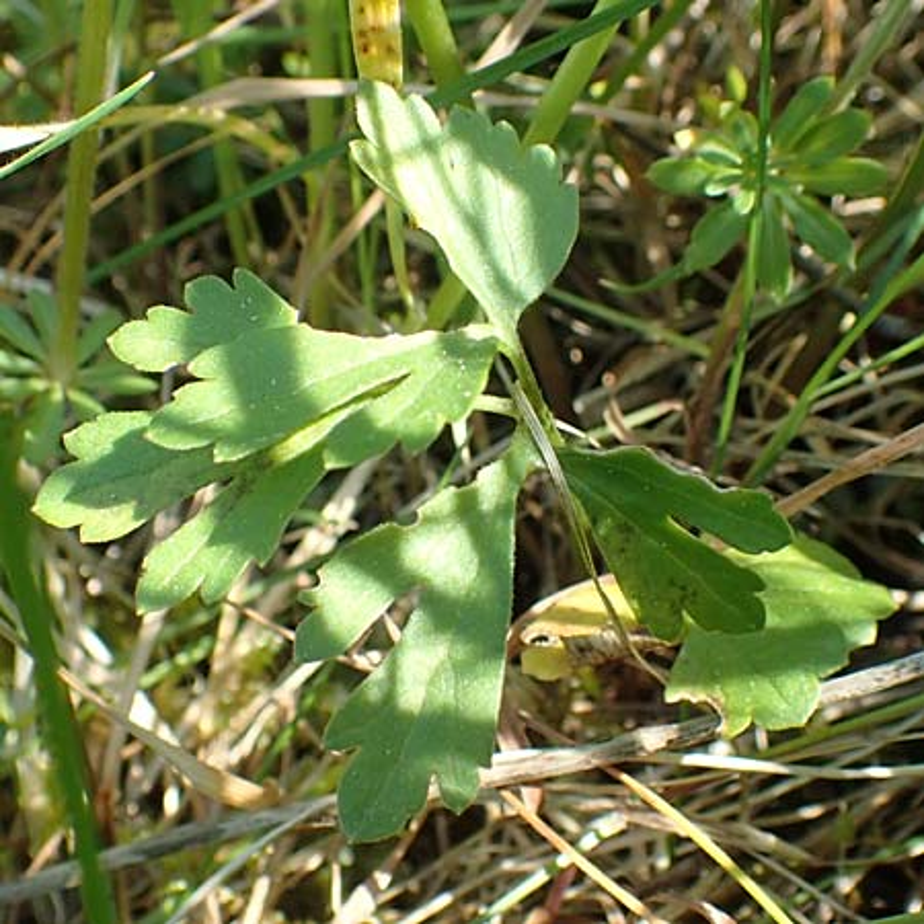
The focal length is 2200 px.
Judging from the image, the palmate leaf @ column 249, row 428 is about 3.4cm long.
Seen from the camera, the palmate leaf @ column 249, row 428 lies at a depth of 15.1cm.
